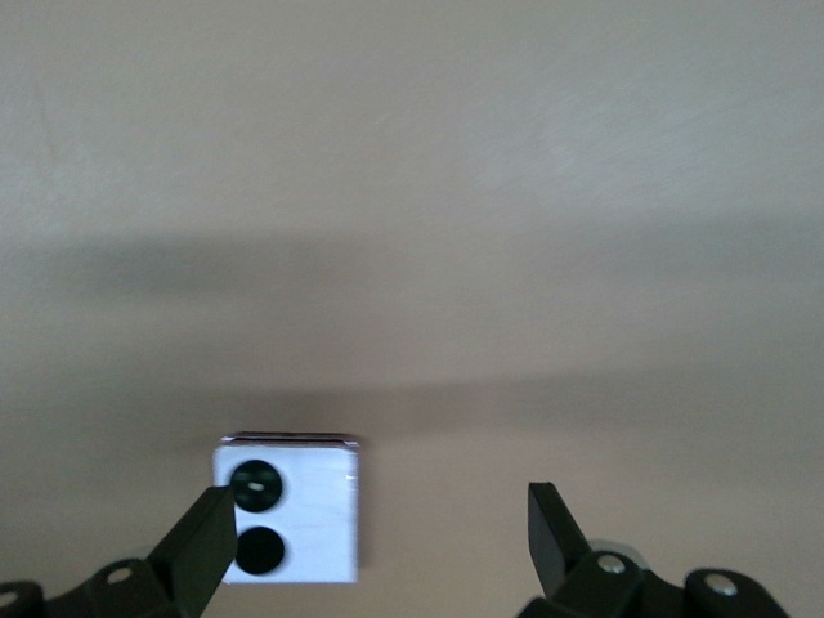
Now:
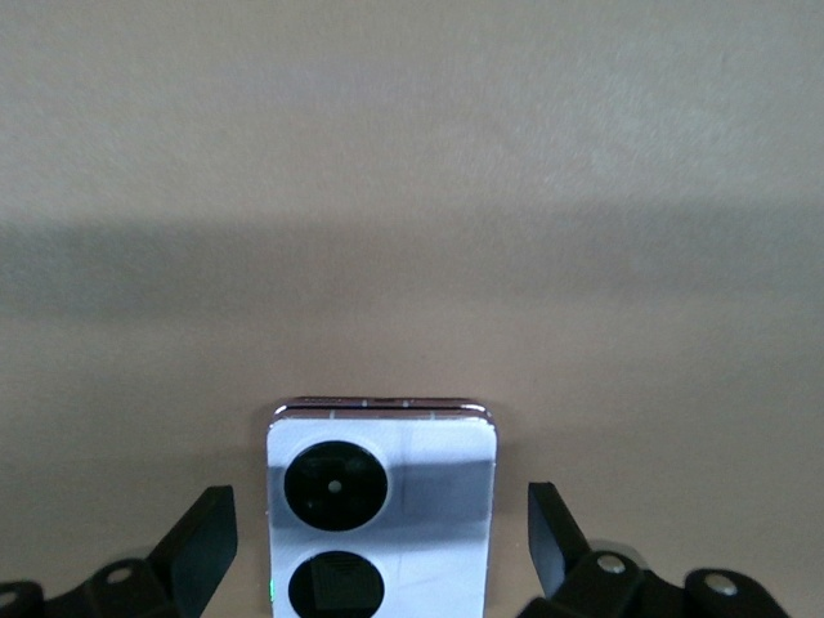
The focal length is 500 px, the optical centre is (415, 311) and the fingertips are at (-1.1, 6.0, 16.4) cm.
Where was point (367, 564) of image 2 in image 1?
[277, 535]
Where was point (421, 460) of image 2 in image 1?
[310, 472]
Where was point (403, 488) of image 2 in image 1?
[299, 489]
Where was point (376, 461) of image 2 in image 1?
[283, 472]
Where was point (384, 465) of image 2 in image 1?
[287, 475]
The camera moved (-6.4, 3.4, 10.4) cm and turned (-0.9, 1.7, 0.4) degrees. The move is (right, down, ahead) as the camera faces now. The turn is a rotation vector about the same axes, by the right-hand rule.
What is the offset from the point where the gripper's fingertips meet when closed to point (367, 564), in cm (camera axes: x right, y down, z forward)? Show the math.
Match in image 1: (277, 535)
Lens distortion: small
Corrected for the turn = (277, 535) rotated by (0.9, -1.7, -0.4) degrees = (263, 529)
Disparity in x = 263 - 367 = -104 px
Pixels from centre = 263 - 415 = -152 px
Depth = (focal length * move right - pixels from centre * move ahead) / disparity = (500 * (-6.4) - (-152) * 10.4) / (-104) = (-3200 - (-1580.8)) / (-104) = -1619.2 / (-104) = 15.6 cm
Right of the camera = (x - centre x) * depth / focal length = (367 - 415) * 15.6 / 500 = -1.5 cm
Down from the camera = (y - centre y) * depth / focal length = (564 - 311) * 15.6 / 500 = 7.9 cm
Offset = (right, down, depth) - fingertips = (-1.5, 7.9, 15.6) - (-1.1, 6.0, 16.4) = (-0.4, 1.9, -0.8) cm
Is that point where the fingertips would close? no
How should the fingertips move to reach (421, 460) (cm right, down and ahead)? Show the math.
Match in image 1: (310, 472)
Lens distortion: small
Corrected for the turn = (310, 472) rotated by (0.9, -1.7, -0.4) degrees = (296, 465)
Disparity in x = 296 - 421 = -125 px
Pixels from centre = 296 - 415 = -119 px
Depth = (focal length * move right - pixels from centre * move ahead) / disparity = (500 * (-6.4) - (-119) * 10.4) / (-125) = (-3200 - (-1237.6)) / (-125) = -1962.4 / (-125) = 15.7 cm
Right of the camera = (x - centre x) * depth / focal length = (421 - 415) * 15.7 / 500 = 0.2 cm
Down from the camera = (y - centre y) * depth / focal length = (460 - 311) * 15.7 / 500 = 4.7 cm
Offset = (right, down, depth) - fingertips = (0.2, 4.7, 15.7) - (-1.1, 6.0, 16.4) = (1.3, -1.3, -0.7) cm
Is that point where the fingertips would close? maybe
